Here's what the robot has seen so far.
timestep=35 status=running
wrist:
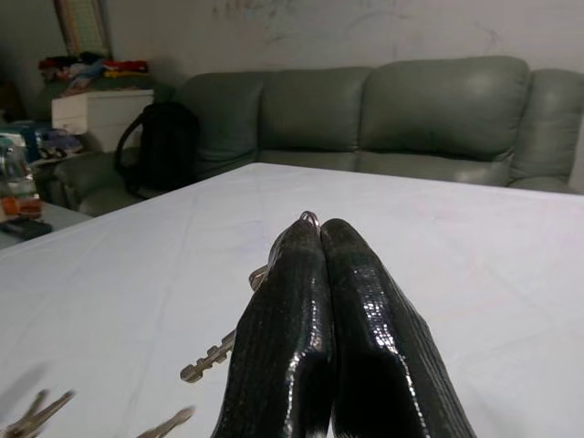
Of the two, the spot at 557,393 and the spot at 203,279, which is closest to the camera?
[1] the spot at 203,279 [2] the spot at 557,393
[2] the spot at 557,393
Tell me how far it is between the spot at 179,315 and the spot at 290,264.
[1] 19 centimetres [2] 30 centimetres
[2] 30 centimetres
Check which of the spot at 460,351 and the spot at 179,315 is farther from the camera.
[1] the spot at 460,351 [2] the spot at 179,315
[2] the spot at 179,315
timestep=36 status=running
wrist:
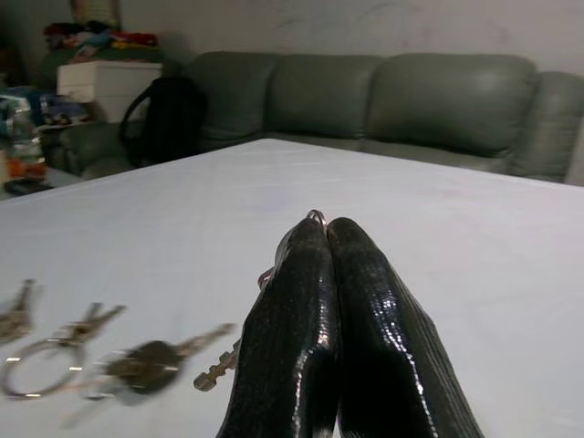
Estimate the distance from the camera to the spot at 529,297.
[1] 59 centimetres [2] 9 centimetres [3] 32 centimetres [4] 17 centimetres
[3] 32 centimetres
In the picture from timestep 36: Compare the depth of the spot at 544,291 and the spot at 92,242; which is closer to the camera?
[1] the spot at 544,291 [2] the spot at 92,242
[1] the spot at 544,291
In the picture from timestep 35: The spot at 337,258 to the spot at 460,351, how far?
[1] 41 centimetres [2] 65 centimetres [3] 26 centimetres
[3] 26 centimetres
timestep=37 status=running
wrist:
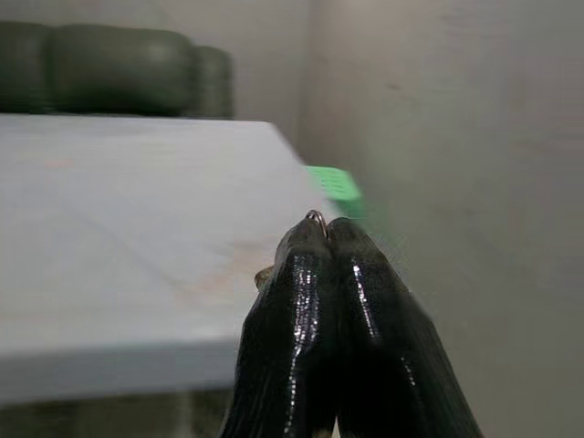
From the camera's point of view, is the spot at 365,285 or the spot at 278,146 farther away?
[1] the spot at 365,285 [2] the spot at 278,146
[2] the spot at 278,146
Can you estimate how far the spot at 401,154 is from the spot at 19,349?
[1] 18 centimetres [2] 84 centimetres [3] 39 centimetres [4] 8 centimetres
[2] 84 centimetres
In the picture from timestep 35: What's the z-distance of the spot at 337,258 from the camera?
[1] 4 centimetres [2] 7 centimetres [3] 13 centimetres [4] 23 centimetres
[2] 7 centimetres
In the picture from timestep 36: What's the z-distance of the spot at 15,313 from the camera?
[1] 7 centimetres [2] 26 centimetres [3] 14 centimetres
[2] 26 centimetres
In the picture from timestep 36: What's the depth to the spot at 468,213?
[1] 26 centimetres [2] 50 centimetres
[2] 50 centimetres
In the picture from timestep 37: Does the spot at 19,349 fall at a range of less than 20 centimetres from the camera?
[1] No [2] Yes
[1] No
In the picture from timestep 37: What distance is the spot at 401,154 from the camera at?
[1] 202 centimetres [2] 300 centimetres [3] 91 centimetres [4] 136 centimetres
[3] 91 centimetres
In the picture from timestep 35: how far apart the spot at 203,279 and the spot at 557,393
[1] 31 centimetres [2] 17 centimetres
[1] 31 centimetres
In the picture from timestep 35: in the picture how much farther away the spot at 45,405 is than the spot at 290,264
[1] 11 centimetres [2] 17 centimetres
[2] 17 centimetres
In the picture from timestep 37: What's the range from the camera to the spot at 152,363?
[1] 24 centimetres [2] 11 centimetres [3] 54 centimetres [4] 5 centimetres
[1] 24 centimetres
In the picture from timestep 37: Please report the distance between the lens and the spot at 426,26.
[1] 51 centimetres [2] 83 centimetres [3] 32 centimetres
[2] 83 centimetres
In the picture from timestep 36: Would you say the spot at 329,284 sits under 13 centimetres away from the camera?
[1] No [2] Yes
[2] Yes
